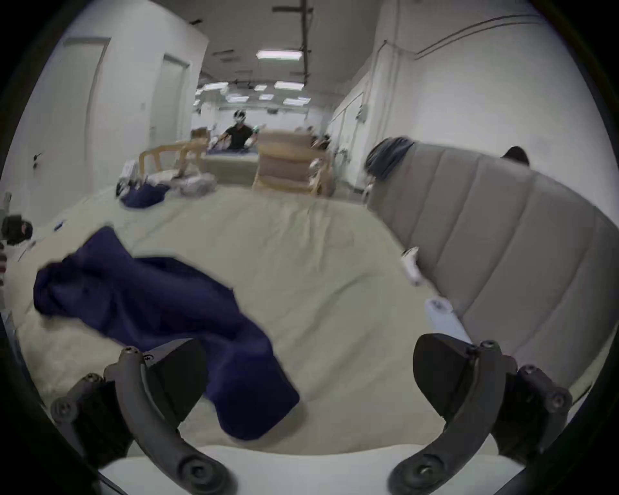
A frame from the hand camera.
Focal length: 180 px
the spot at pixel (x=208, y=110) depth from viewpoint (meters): 5.579
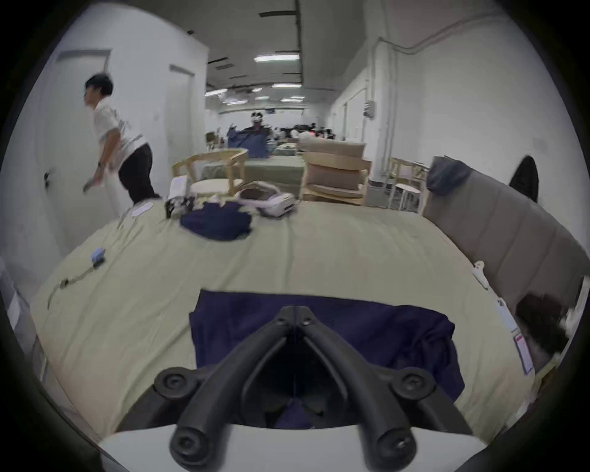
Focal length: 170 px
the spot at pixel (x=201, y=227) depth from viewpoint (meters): 0.603
